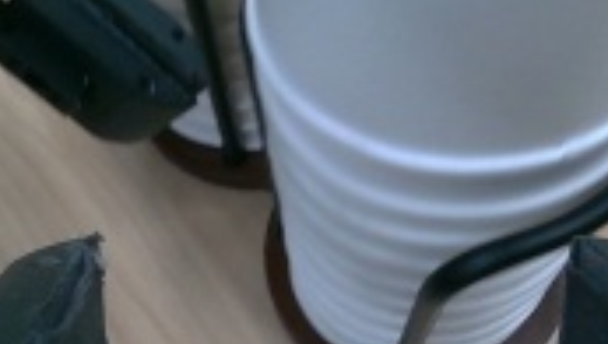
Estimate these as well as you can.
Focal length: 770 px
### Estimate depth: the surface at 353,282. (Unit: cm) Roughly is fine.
20 centimeters

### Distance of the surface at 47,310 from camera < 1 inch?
no

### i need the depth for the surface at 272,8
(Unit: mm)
144 millimeters

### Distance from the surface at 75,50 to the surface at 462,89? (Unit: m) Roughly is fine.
0.07 meters

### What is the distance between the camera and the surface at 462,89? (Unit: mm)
128 millimeters

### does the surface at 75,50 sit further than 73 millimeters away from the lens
yes

